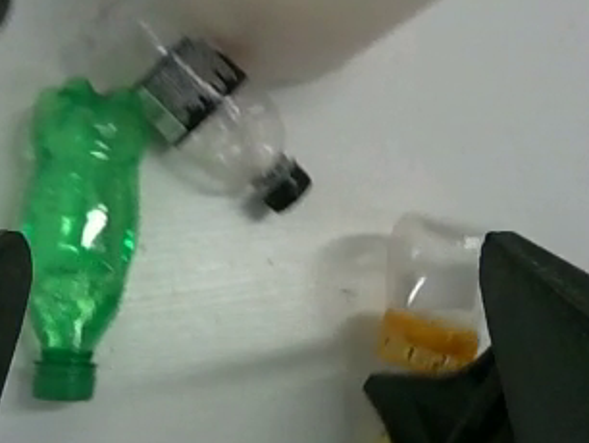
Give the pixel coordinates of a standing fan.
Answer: Not in frame.
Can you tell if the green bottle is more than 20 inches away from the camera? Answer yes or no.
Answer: No.
